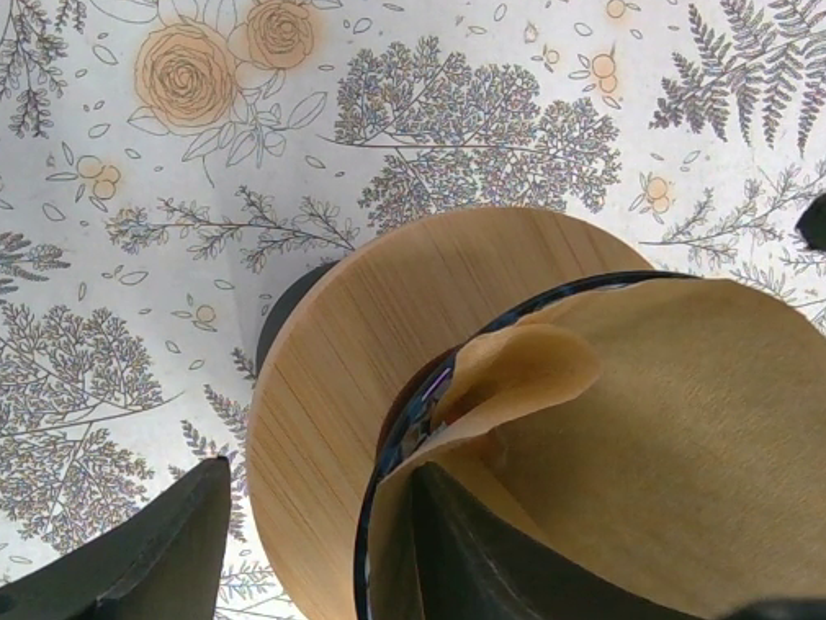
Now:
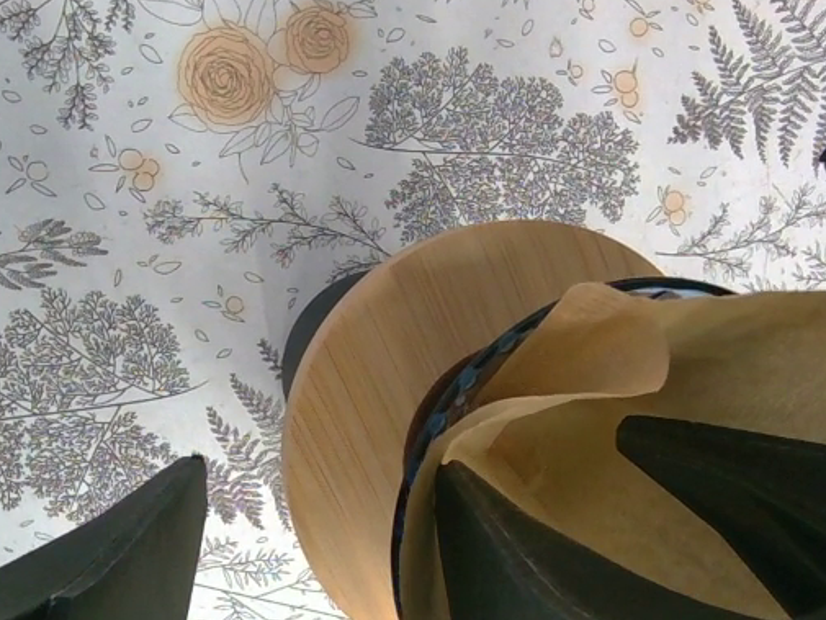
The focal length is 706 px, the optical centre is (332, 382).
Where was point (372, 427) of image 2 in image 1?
[342, 457]
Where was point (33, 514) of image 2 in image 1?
[7, 537]
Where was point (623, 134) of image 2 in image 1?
[603, 121]
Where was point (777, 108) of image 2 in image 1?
[761, 88]
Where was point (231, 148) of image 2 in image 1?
[194, 150]
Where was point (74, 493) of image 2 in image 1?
[48, 514]
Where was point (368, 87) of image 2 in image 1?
[336, 81]
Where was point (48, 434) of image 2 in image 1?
[17, 455]
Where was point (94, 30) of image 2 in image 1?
[43, 31]
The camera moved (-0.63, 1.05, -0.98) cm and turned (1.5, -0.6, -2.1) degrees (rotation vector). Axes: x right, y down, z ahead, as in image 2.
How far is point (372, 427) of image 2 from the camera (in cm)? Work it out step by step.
In image 1: (342, 457)
Lens distortion: small
Corrected for the turn = (342, 457) rotated by (-1.5, 0.6, 2.1) degrees = (346, 476)
Shift in y = 476 - 427 = 49 px
Pixels from centre = 476 - 382 = 94 px
Depth = (focal length * move down - pixels from centre * move ahead) / shift = (706 * 1.05 - 94 * (-0.98)) / 49 = (741.3 - (-92.12)) / 49 = 833.42 / 49 = 17.0 cm
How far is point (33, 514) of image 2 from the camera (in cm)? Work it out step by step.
In image 1: (7, 537)
Lens distortion: small
Corrected for the turn = (7, 537) rotated by (-1.5, 0.6, 2.1) degrees = (8, 544)
Shift in y = 544 - 514 = 30 px
Pixels from centre = 544 - 382 = 162 px
Depth = (focal length * move down - pixels from centre * move ahead) / shift = (706 * 1.05 - 162 * (-0.98)) / 30 = (741.3 - (-158.76)) / 30 = 900.06 / 30 = 30.0 cm
